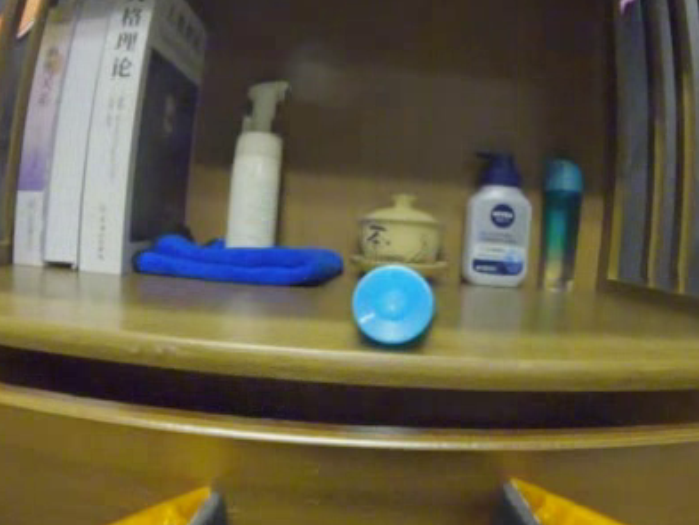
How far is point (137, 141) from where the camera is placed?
15.86 inches

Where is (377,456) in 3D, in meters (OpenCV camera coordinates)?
(0.008, 0.061, 0.150)

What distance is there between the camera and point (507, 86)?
548mm

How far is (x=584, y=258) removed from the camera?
21.81 inches

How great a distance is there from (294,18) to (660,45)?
362 millimetres

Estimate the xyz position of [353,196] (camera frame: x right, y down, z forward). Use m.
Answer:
(0.003, -0.073, 0.555)

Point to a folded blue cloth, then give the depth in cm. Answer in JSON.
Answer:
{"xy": [241, 260], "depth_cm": 41.5}

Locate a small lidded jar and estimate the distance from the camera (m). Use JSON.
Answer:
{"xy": [401, 232], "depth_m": 0.478}

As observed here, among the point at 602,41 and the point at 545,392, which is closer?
the point at 545,392

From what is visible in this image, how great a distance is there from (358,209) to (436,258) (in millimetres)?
103

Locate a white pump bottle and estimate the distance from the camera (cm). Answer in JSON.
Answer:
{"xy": [257, 166], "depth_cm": 50.4}

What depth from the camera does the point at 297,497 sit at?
15.0 centimetres

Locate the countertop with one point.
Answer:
(98, 312)

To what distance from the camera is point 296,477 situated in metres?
0.150

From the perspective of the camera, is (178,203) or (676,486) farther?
(178,203)

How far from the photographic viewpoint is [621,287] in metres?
0.500

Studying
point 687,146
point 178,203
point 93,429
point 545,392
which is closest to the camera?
point 93,429

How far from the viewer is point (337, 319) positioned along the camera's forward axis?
281 millimetres

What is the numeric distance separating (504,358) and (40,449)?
169 millimetres

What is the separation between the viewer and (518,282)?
522 mm

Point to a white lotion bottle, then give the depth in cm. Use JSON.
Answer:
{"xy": [498, 223], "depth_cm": 51.8}

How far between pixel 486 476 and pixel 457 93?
1.587ft
